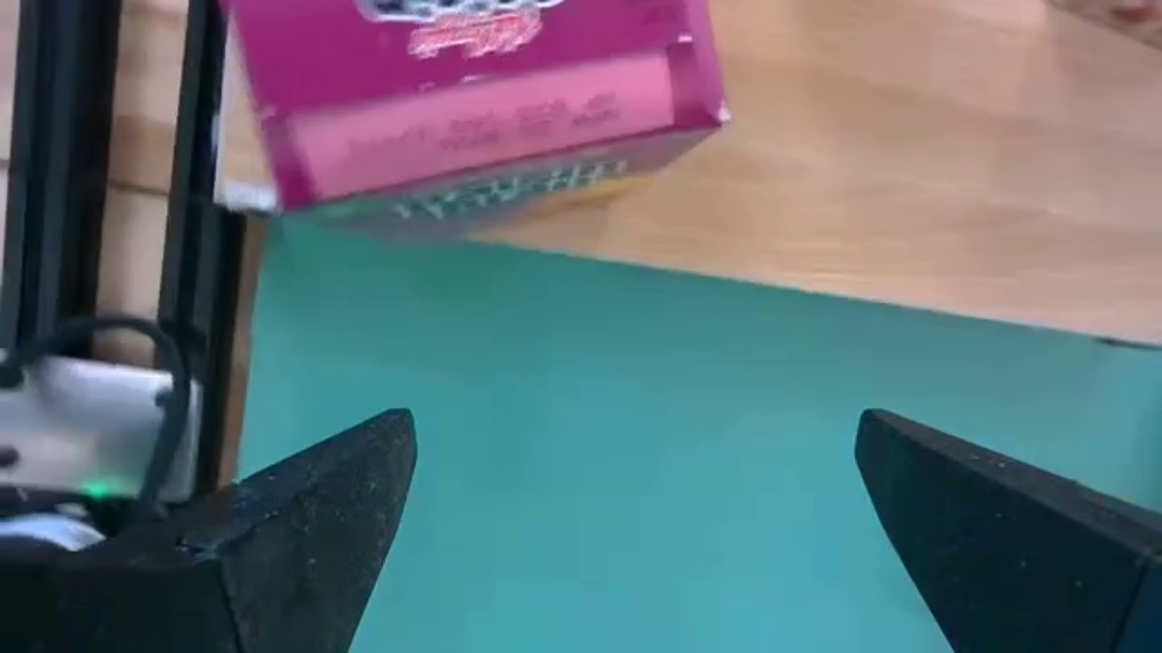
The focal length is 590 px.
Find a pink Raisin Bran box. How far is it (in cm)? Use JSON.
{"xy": [454, 111], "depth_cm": 8.5}
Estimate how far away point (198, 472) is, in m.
0.236
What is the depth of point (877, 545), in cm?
29.1
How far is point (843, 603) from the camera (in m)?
0.293
